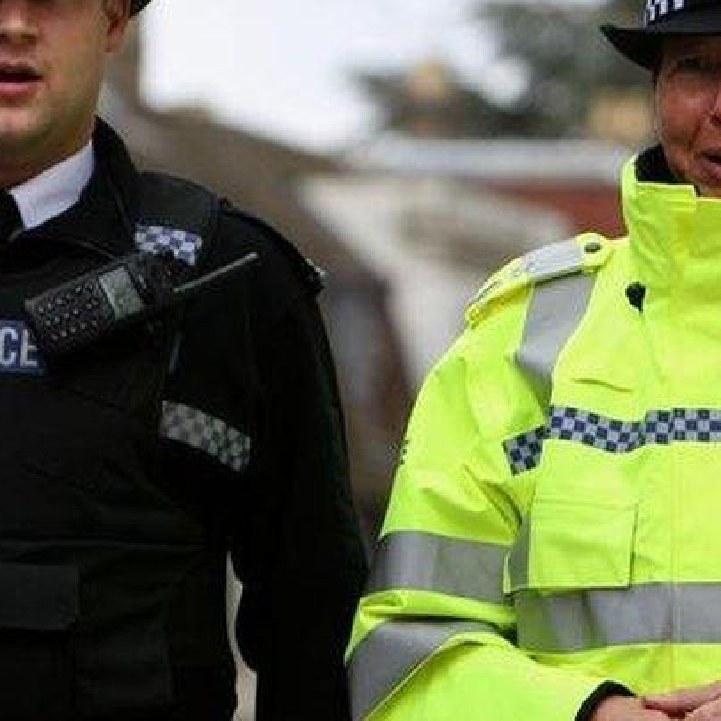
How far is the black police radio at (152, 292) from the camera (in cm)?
1171.7
